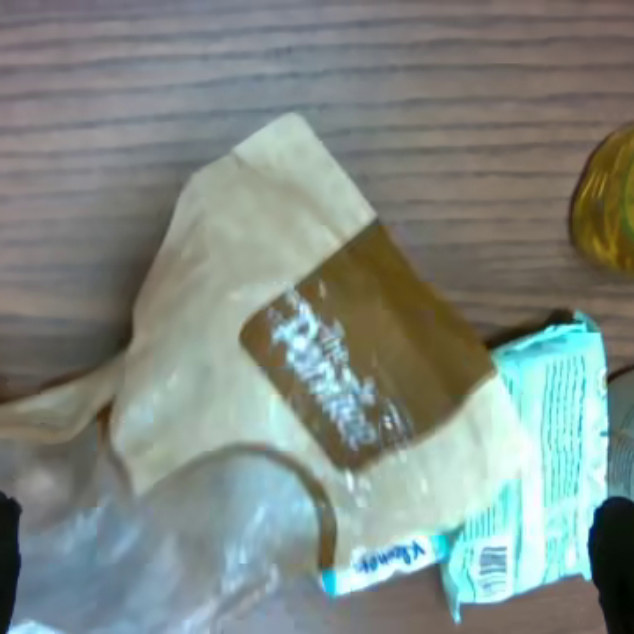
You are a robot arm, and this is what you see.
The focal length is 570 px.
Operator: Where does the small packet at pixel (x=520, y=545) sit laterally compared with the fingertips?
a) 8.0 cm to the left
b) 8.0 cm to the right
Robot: b) 8.0 cm to the right
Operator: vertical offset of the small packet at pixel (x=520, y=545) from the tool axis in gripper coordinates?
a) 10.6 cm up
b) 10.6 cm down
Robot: b) 10.6 cm down
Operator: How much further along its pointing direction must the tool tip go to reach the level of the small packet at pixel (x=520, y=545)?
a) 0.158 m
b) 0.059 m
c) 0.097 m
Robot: c) 0.097 m
